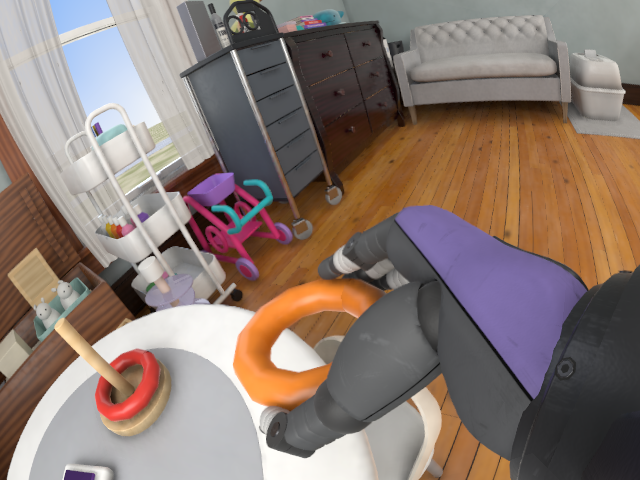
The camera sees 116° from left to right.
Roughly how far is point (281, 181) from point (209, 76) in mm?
537

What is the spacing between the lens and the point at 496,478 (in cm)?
43.9

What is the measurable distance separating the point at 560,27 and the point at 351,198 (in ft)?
8.004

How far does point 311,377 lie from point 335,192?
1.449 m

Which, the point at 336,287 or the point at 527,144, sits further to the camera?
the point at 527,144

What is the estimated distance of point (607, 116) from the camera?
1.463m

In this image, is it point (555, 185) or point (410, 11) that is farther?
point (410, 11)

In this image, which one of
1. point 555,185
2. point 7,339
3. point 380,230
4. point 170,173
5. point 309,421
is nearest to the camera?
point 309,421

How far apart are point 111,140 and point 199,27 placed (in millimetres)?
635

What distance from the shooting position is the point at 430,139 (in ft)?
6.421

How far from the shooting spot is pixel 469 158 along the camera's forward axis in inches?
62.17

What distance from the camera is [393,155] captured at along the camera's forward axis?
189.8cm

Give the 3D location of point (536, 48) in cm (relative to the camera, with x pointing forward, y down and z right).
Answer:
(173.1, -149.9, 169.5)

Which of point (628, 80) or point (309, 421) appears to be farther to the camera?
point (628, 80)

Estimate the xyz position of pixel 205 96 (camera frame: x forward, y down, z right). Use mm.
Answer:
(1186, -611, -488)

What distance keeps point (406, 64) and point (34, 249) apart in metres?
2.469

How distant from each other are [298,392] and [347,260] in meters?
0.075

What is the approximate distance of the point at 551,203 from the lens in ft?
3.463

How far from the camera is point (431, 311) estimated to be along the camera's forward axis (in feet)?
0.251

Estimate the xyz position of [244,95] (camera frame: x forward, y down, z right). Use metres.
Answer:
(1.085, -0.548, -0.286)

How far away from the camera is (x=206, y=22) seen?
1.027m

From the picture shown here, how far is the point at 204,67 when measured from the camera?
42.72 inches

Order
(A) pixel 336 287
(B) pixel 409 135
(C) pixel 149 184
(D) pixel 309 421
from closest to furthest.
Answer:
(D) pixel 309 421
(A) pixel 336 287
(C) pixel 149 184
(B) pixel 409 135
